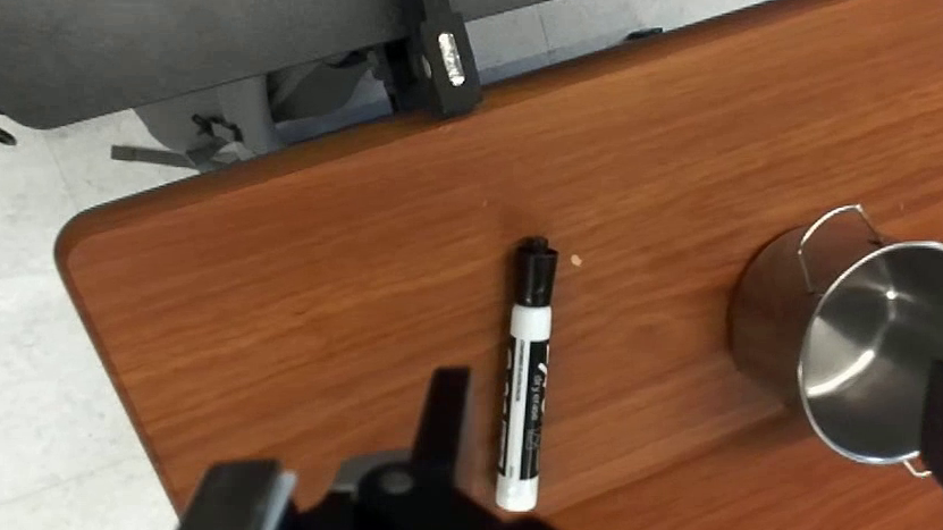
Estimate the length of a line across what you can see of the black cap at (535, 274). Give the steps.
Real size ≈ 2.9 cm
Edges: (535, 237), (535, 306)
Size in the image = 306 - 237 = 69 px
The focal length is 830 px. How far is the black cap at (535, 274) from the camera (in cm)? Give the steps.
Distance from the camera = focal length × real size / size in the image = 830 × 2.9 / 69 = 34.9 cm
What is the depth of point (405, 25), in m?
0.341
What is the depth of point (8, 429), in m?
1.055
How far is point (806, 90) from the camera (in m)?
0.375
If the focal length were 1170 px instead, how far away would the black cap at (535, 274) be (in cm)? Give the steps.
Distance from the camera = focal length × real size / size in the image = 1170 × 2.9 / 69 = 49.2 cm
